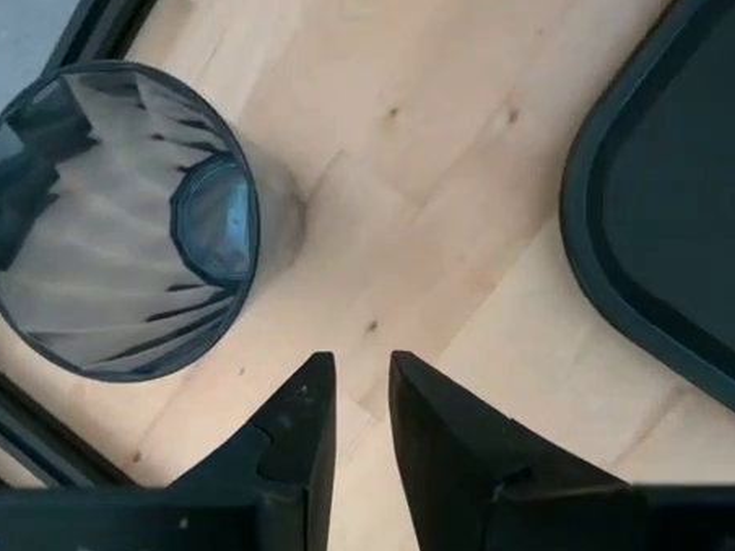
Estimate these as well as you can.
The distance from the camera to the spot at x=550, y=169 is 23.4 cm.
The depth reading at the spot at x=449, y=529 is 7.7 cm.
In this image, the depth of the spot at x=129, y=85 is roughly 15.2 cm.
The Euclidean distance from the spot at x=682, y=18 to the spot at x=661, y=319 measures 11.7 cm.
